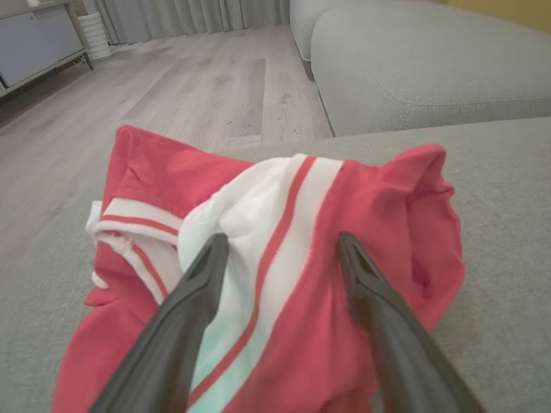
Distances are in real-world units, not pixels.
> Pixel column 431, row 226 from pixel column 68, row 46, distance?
It's about 2.72 m.
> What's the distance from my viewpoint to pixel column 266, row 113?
It's about 1.30 m away.
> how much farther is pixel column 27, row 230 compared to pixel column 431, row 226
Estimated 0.72 m.
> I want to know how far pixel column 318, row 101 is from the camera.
Approximately 1.36 m.
